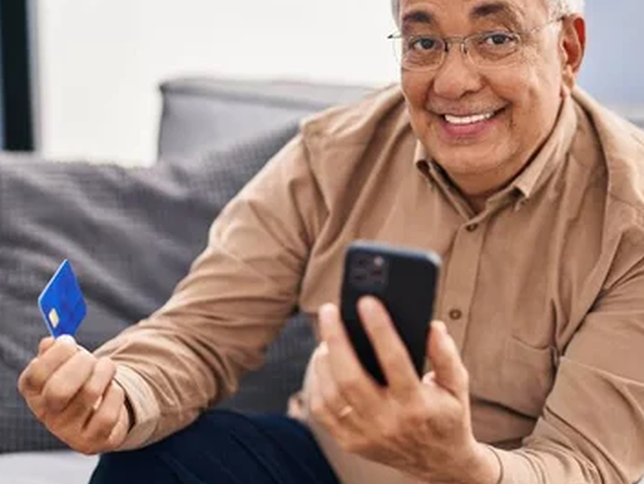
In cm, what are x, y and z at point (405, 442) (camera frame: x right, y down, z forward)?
(7, 17, 98)

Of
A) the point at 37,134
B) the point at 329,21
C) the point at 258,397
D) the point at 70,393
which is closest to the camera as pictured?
the point at 70,393

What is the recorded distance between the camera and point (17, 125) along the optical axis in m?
2.83

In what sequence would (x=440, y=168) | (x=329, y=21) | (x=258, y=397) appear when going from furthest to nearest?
(x=329, y=21) > (x=258, y=397) > (x=440, y=168)

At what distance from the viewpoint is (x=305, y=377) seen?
1.69 m

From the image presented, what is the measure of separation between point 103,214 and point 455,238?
2.04ft

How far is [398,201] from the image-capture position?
1.41m

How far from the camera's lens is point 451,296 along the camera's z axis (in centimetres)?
135

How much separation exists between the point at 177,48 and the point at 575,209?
143 centimetres

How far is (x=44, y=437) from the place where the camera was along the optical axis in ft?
5.59

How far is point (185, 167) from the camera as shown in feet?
5.84

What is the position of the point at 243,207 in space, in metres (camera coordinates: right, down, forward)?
(-0.10, -0.04, 1.48)

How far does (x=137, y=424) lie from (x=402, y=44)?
0.51 metres

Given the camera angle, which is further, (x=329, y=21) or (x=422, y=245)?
(x=329, y=21)

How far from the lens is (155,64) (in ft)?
8.52

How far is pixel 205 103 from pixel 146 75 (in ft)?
2.24

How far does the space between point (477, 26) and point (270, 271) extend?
1.37ft

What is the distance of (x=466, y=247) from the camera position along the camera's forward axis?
4.42 ft

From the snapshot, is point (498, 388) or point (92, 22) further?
point (92, 22)

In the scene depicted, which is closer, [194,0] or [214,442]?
[214,442]

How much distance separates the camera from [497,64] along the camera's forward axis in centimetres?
123

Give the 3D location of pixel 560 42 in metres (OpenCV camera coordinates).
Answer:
(0.27, -0.22, 1.29)

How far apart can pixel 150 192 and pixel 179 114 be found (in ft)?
0.91
